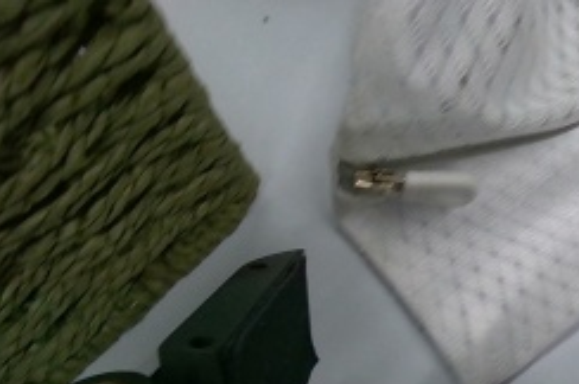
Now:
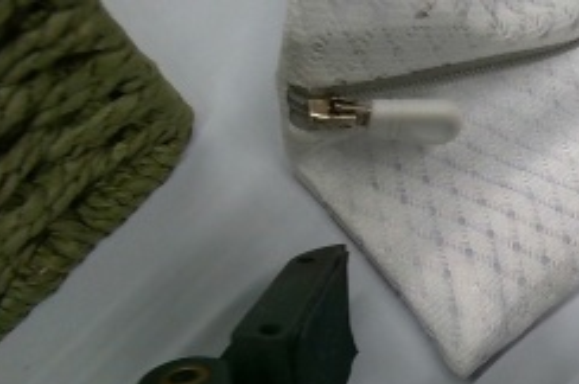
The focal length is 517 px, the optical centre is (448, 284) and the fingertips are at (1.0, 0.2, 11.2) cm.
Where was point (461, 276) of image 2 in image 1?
[475, 315]
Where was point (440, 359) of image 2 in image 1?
out of view
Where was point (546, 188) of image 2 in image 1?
[548, 242]
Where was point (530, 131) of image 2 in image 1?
[534, 195]
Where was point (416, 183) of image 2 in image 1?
[439, 237]
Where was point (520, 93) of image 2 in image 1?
[527, 164]
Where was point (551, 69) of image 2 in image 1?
[553, 144]
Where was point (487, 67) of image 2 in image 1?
[499, 145]
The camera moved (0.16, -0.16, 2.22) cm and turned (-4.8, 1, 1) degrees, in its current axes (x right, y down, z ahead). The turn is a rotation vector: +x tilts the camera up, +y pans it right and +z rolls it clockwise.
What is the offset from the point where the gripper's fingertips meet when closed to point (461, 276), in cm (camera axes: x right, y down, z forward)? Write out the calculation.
In image 1: (475, 315)
Lens distortion: small
With the camera's turn undone = (475, 315) rotated by (4.8, -1, -1) degrees = (466, 271)
Shift in x = 466 - 461 = 5 px, too small to triangulate
Depth: about 11.7 cm
Right of the camera = (x - centre x) * depth / focal length = (461 - 448) * 11.7 / 517 = 0.3 cm
Down from the camera = (y - centre y) * depth / focal length = (276 - 284) * 11.7 / 517 = -0.2 cm
From the fingertips = (right, down, depth) - fingertips = (0.3, -0.2, 11.7) - (1.0, 0.2, 11.2) = (-0.7, -0.4, 0.5) cm
Would closing now pinch that exact spot? maybe
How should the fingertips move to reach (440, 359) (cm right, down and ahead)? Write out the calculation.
In image 1: out of view, so can't triangulate
Depth: about 11.7 cm
Right of the camera = (x - centre x) * depth / focal length = (440 - 448) * 11.7 / 517 = -0.2 cm
Down from the camera = (y - centre y) * depth / focal length = (359 - 284) * 11.7 / 517 = 1.7 cm
From the fingertips = (right, down, depth) - fingertips = (-0.2, 1.7, 11.7) - (1.0, 0.2, 11.2) = (-1.2, 1.5, 0.5) cm
Would closing now pinch that exact spot? maybe
